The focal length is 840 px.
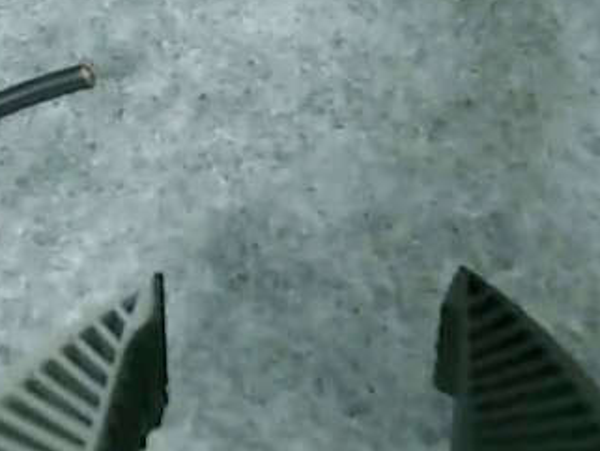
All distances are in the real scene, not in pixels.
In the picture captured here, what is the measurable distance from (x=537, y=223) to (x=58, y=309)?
81 mm

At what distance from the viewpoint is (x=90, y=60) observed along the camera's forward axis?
5.55 inches

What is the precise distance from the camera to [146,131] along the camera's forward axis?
14.1 cm

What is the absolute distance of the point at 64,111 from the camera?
140mm

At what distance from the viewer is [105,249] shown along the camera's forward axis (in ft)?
0.46

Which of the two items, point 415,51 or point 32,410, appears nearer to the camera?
point 32,410

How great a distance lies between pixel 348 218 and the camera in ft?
0.47

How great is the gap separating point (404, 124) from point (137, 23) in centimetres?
4.9

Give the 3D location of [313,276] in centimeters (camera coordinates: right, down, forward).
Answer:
(0.2, 0.8, 14.2)

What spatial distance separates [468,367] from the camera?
103 millimetres

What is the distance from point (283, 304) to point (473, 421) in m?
0.05

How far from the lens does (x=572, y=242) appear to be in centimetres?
14.7

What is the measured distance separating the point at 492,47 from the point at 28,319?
0.299ft

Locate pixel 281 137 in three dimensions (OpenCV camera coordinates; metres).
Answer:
(-0.003, -0.015, 0.143)

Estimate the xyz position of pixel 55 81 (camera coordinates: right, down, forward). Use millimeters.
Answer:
(-41, -24, 137)

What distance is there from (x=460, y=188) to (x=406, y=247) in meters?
0.01

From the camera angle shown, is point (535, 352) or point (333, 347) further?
point (333, 347)

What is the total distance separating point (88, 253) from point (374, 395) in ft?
0.17

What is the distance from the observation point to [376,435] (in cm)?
14.2

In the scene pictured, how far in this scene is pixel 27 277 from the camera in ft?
0.45

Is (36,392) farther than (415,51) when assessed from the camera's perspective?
No
